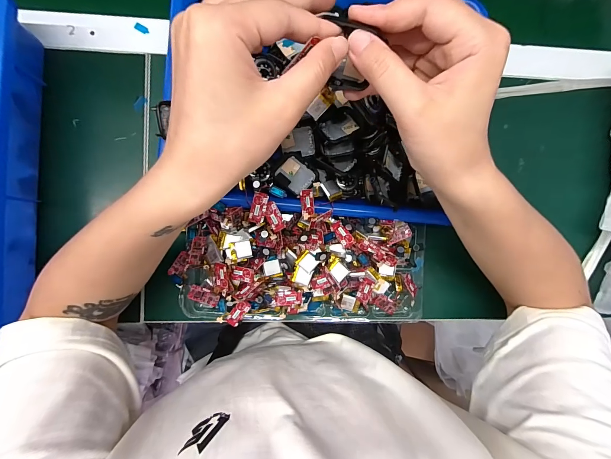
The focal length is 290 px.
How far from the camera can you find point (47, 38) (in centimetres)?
31.3

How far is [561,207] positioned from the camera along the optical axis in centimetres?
34.5

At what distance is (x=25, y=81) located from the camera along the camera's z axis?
0.288 m

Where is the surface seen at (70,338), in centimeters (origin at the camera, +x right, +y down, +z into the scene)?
(-17.7, 8.2, 22.1)

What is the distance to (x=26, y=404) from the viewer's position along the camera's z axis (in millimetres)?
188

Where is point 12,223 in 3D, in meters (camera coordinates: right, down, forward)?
(-0.272, -0.005, 0.276)

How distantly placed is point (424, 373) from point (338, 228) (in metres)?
0.626

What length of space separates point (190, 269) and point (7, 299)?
6.14 inches

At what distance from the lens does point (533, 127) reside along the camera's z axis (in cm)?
35.3

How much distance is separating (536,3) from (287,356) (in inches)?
38.77

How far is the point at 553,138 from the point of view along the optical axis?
0.355m

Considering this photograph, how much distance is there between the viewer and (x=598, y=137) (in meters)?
0.353

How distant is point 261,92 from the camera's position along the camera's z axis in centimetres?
14.7

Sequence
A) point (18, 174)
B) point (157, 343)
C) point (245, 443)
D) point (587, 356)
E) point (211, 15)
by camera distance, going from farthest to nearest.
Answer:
1. point (157, 343)
2. point (18, 174)
3. point (587, 356)
4. point (245, 443)
5. point (211, 15)

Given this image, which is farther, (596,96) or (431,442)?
(596,96)

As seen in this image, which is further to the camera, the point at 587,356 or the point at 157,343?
the point at 157,343

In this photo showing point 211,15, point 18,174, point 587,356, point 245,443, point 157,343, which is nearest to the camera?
point 211,15

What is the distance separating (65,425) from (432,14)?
12.64 inches

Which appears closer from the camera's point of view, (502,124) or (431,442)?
(431,442)

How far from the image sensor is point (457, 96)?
16.3 cm

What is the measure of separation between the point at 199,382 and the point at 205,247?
0.132 metres

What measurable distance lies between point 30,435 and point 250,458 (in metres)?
0.132

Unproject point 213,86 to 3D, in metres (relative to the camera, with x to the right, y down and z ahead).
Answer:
(-0.043, -0.066, 0.138)
